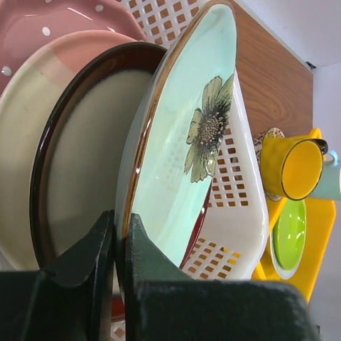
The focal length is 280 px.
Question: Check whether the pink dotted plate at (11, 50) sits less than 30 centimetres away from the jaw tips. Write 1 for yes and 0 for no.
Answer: 1

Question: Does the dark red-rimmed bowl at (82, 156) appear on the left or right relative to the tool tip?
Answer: left

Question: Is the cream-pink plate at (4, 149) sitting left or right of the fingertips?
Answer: left

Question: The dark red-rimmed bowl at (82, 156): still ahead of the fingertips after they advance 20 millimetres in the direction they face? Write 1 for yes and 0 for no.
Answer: 1

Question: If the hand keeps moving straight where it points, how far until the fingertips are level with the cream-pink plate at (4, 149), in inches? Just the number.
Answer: 1.4

